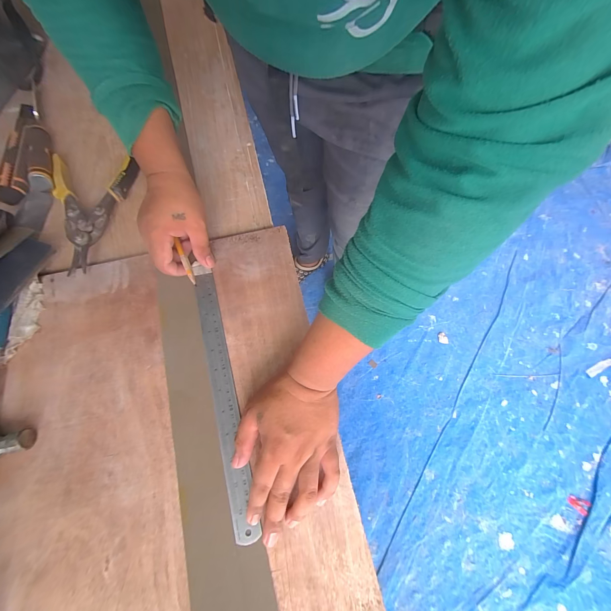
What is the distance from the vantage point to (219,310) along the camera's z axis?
378 millimetres

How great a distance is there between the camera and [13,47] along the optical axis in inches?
21.06

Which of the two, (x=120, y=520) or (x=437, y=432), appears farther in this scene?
(x=437, y=432)

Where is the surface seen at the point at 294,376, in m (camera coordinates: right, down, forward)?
(-0.012, 0.075, 0.291)

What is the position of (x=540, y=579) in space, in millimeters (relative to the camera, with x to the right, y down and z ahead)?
(650, 760, 768)

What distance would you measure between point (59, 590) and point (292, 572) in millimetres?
232

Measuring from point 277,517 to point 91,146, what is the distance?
2.138 ft

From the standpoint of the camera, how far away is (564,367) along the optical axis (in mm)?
983

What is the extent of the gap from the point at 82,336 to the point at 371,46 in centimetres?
49.2

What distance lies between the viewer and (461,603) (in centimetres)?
75.2

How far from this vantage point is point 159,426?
1.077 feet

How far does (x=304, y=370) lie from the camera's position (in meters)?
0.283

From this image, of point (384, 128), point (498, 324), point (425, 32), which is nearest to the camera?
point (425, 32)

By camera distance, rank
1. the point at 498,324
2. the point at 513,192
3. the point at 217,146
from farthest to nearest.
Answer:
the point at 498,324 → the point at 217,146 → the point at 513,192

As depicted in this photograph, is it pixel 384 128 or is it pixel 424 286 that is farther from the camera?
pixel 384 128

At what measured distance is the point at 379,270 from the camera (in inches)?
8.69

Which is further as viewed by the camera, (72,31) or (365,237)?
(72,31)

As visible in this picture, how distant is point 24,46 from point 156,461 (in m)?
0.817

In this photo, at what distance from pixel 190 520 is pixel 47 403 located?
22.5 centimetres

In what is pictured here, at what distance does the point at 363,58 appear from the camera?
31.5 cm

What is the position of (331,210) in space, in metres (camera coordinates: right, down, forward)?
(0.058, -0.208, 0.608)

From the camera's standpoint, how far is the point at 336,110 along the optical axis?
16.53 inches

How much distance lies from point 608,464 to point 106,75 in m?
1.494
